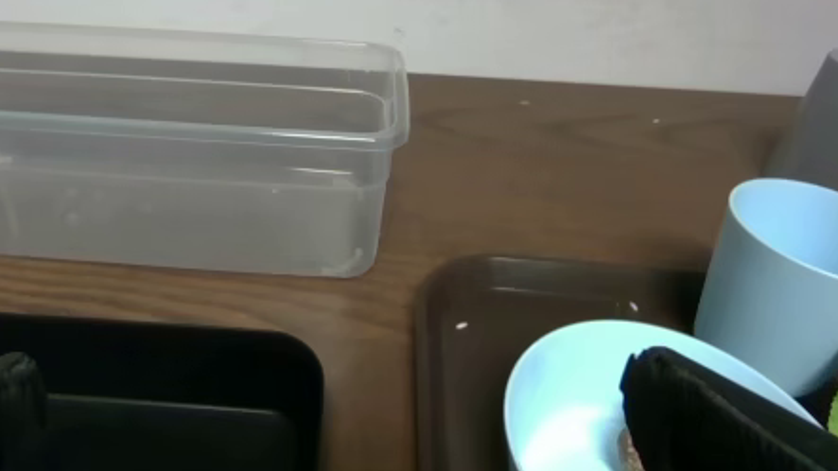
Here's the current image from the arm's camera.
Rotating the image by a half turn, which half holds the tub near (123, 135), right or left?

Right.

In a left-to-right mirrored copy of this picture, which half holds the light-blue cup: right or left?

Left.

Was the camera aimed too far right to have the tub near (123, 135) centred?

Yes.

